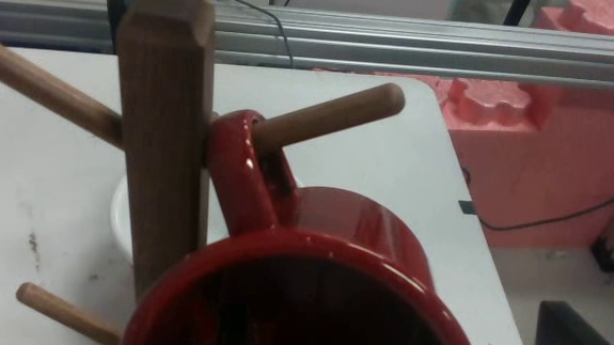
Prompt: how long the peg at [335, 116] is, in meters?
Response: Maybe 0.045 meters.

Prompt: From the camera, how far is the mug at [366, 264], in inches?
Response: Approximately 6.5 inches.

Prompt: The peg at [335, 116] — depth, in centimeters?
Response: 18.3 centimeters.

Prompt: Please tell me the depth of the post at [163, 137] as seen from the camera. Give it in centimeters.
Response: Estimated at 18.2 centimeters.

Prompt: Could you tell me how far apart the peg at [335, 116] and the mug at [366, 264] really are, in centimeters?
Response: 4.5 centimeters or so.

